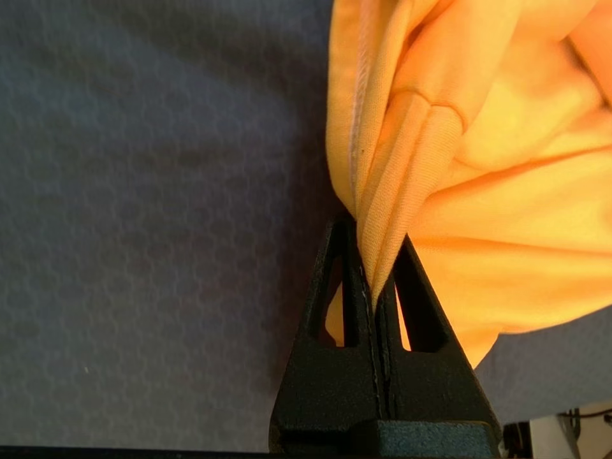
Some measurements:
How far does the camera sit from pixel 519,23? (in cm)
Pixel 519,23 lies at roughly 13.4 centimetres from the camera.
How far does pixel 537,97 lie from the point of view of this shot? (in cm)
The distance from the camera to pixel 537,97 is 14.0 centimetres.
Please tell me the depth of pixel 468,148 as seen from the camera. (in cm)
Pixel 468,148 lies at roughly 13.1 centimetres from the camera.
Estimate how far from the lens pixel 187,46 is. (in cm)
The z-distance from the camera to pixel 187,46 is 12.6 centimetres.
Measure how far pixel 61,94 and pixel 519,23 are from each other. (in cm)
The distance from pixel 61,94 to pixel 519,23 is 14.3 centimetres.
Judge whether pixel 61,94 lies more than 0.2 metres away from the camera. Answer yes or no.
No.
